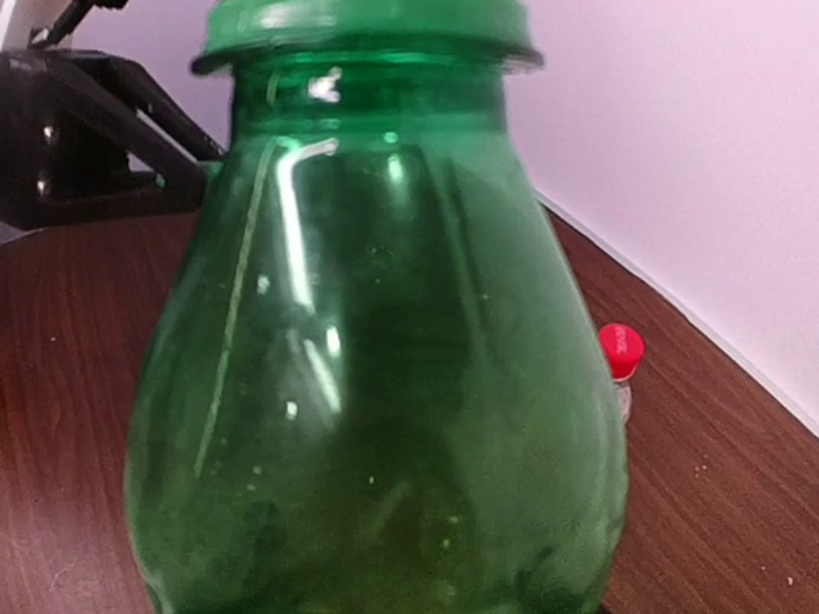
1. Assuming the lens faces north, is the cap at (623, 348) west or east of the green bottle at (375, 432)?
east
2. Along the camera's left-right direction, which way would the cap at (623, 348) have to move to get closer to the green bottle at (375, 432): left or right?
left
3. Moving straight at a fixed speed, which of the cap at (623, 348) or the green bottle at (375, 432) would take the camera fewer seconds to touch?
the green bottle
